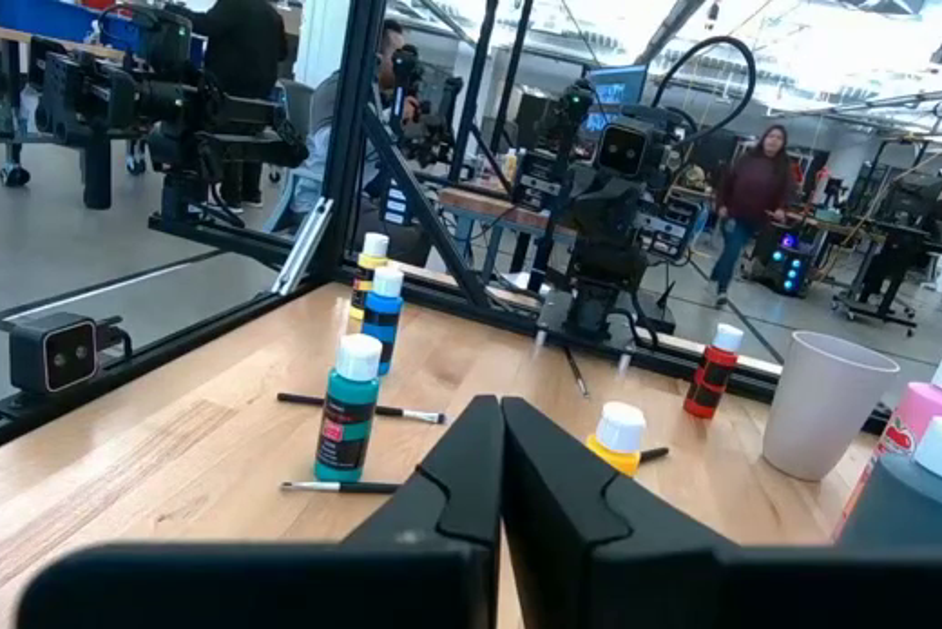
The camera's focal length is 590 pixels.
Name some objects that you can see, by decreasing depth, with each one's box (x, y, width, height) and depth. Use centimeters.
- yellow paint bottle: [350, 232, 39, 91], 66.9 cm
- red paint bottle: [685, 324, 58, 95], 62.3 cm
- blue paint bottle: [362, 266, 42, 109], 53.9 cm
- white cup: [763, 332, 137, 148], 50.8 cm
- black camera: [9, 312, 91, 83], 39.5 cm
- teal paint bottle: [315, 334, 67, 148], 36.9 cm
- yellow paint bottle: [585, 402, 62, 75], 35.1 cm

